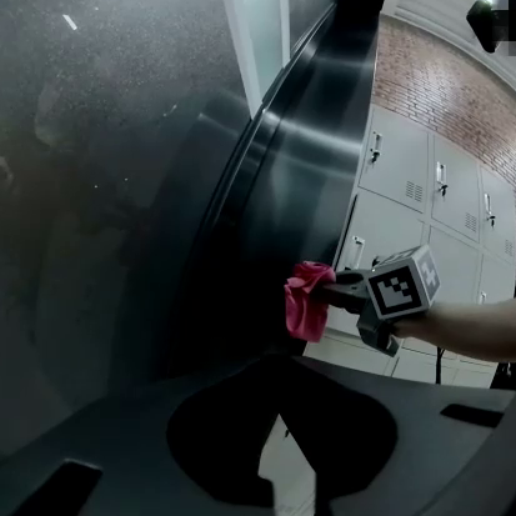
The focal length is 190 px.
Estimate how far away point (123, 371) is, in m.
0.17
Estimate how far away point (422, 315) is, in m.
0.21
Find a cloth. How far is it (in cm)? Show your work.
Location: (307, 300)
Endpoints: (298, 338), (313, 262)
Apparent size = √((313 − 298)² + (338 − 262)²) = 77 px
Actual size ≈ 13.4 cm
Distance = focal length × actual size ÷ apparent size = 190 × 13.4 ÷ 77 = 33.1 cm
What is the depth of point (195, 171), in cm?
22.1
